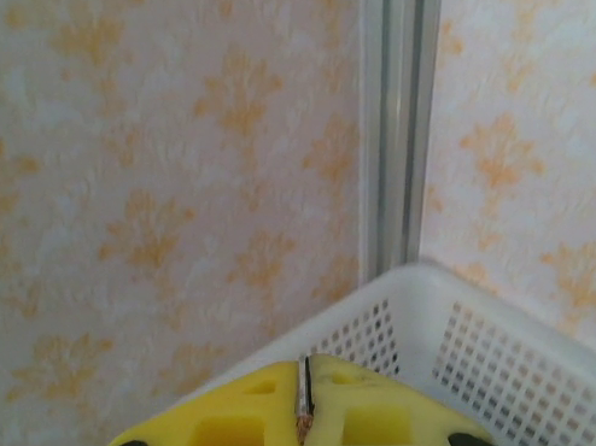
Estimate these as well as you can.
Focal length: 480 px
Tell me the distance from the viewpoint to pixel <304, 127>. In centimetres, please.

approximately 31 cm

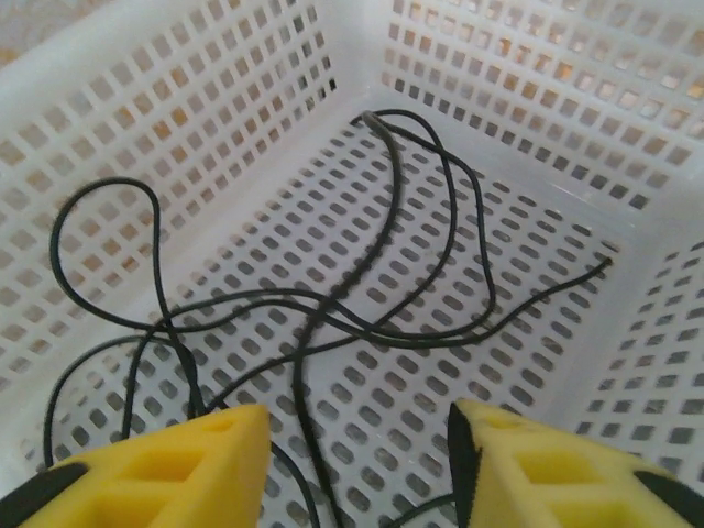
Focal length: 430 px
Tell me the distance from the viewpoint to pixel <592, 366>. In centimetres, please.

approximately 19 cm

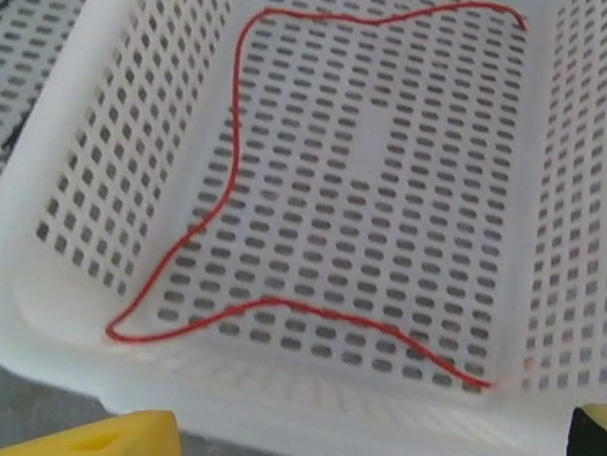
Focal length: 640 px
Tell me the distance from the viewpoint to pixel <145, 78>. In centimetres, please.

approximately 31 cm

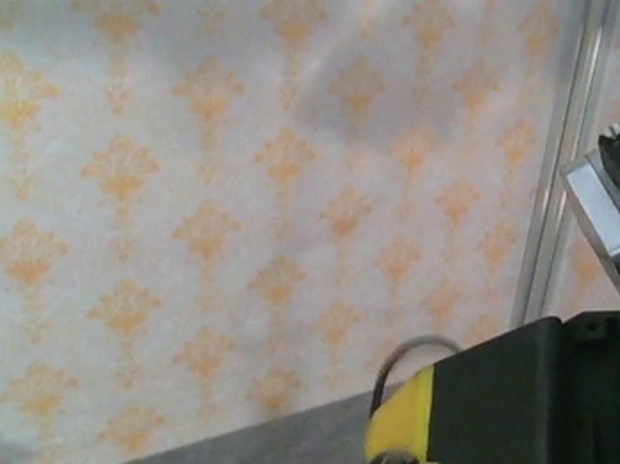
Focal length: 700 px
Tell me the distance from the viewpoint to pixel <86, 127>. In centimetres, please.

approximately 55 cm

